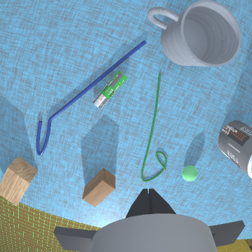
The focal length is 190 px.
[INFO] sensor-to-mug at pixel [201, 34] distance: 27.6 cm
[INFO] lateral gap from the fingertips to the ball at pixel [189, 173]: right: 9.2 cm
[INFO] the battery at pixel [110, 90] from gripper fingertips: 18.0 cm
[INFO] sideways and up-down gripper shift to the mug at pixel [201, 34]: right: 10.2 cm and up: 13.2 cm
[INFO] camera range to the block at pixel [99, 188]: 30.3 cm
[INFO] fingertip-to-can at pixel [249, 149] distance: 19.9 cm
